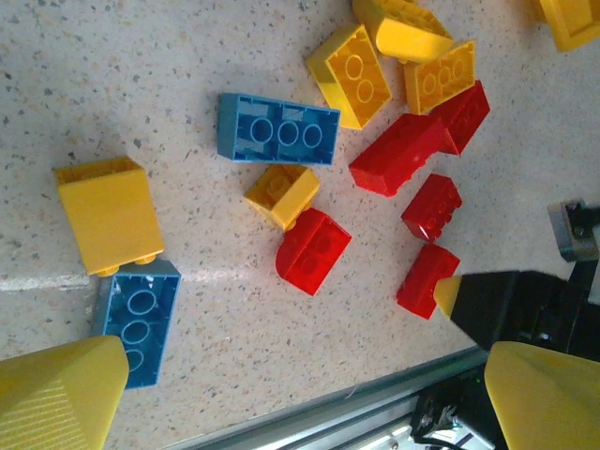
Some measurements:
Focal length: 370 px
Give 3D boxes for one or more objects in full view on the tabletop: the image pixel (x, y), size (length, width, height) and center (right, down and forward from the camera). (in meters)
blue toy brick: [250, 128], [0.064, 0.032, 0.024], [-0.013, -0.051, 0.198] m

